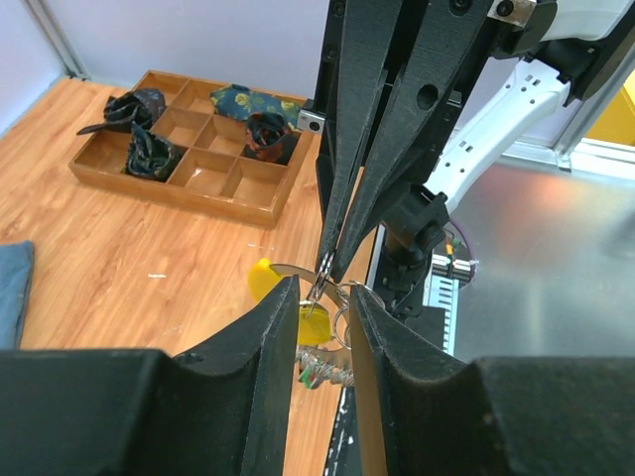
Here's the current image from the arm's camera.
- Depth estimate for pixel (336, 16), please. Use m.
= 0.161
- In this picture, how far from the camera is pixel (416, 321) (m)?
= 0.530
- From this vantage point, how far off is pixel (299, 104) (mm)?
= 714
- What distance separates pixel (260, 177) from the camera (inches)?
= 25.4
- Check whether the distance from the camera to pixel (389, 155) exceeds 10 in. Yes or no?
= No
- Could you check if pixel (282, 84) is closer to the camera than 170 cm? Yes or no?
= Yes
